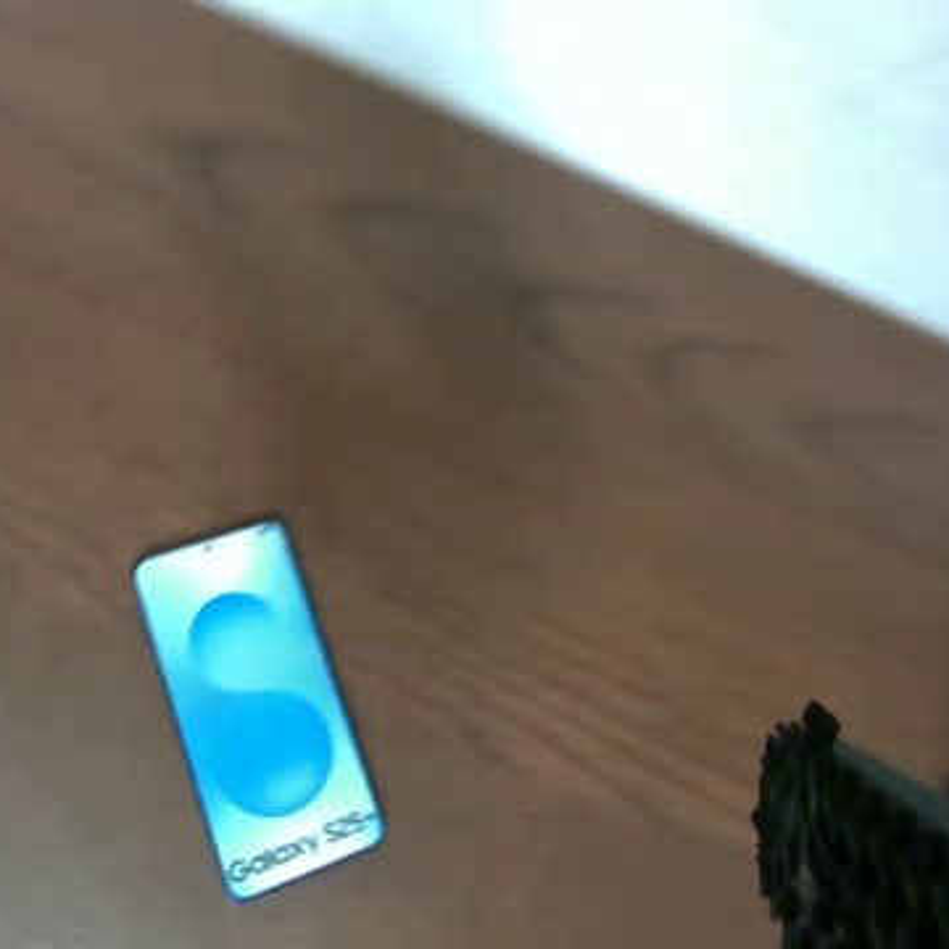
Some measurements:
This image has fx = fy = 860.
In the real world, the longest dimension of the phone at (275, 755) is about 158 mm.
